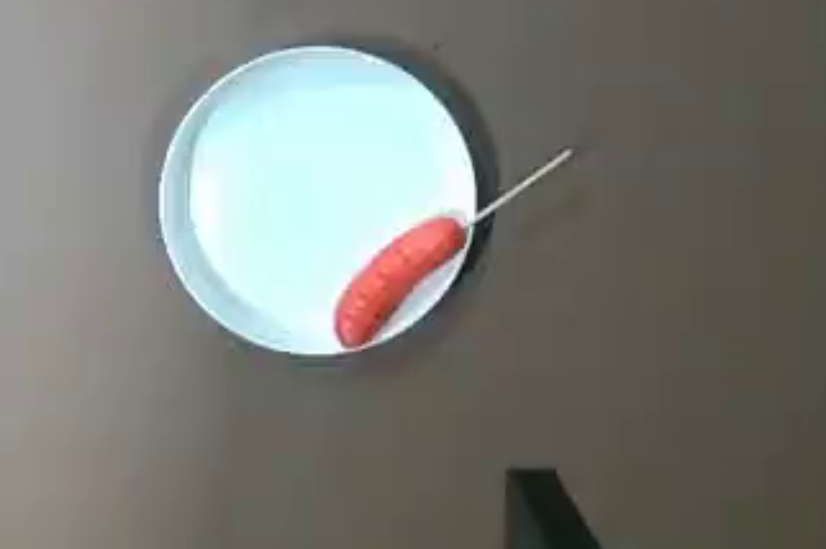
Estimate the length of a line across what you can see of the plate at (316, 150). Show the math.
Actual span ≈ 18.4 cm
Edges: (202, 306), (410, 72)
Span in pixels = √((410 − 202)² + (306 − 72)²) = 313 px
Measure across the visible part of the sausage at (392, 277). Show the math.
Actual span ≈ 9.5 cm
Edges: (337, 333), (453, 217)
Span in pixels = √((453 − 337)² + (333 − 217)²) = 164 px
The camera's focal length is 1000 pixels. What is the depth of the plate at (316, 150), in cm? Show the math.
Distance from the camera = focal length × actual span ÷ span in pixels = 1000 × 18.4 ÷ 313 = 58.8 cm
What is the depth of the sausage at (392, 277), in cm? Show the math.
Distance from the camera = focal length × actual span ÷ span in pixels = 1000 × 9.5 ÷ 164 = 57.9 cm
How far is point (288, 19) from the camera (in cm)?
57.9
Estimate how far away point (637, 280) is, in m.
0.599
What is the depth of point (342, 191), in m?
0.589
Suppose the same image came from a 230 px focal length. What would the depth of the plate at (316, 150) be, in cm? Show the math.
Distance from the camera = focal length × actual span ÷ span in pixels = 230 × 18.4 ÷ 313 = 13.5 cm
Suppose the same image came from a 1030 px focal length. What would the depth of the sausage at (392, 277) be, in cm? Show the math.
Distance from the camera = focal length × actual span ÷ span in pixels = 1030 × 9.5 ÷ 164 = 59.7 cm
